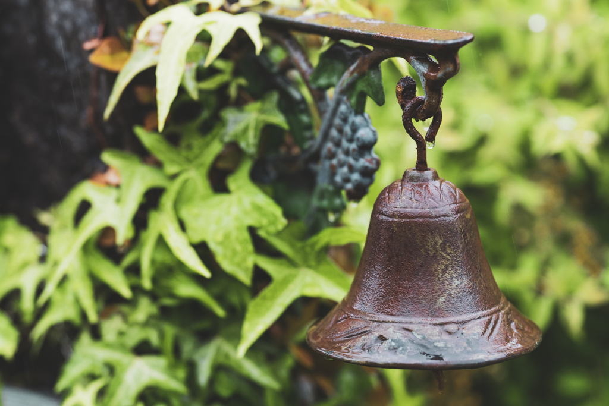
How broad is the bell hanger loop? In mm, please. 20
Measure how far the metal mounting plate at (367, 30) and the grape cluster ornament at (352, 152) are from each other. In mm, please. 77
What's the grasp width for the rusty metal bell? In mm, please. 101
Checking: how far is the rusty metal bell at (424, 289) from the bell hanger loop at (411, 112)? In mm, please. 89
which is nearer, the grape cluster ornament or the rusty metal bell rusty metal bell
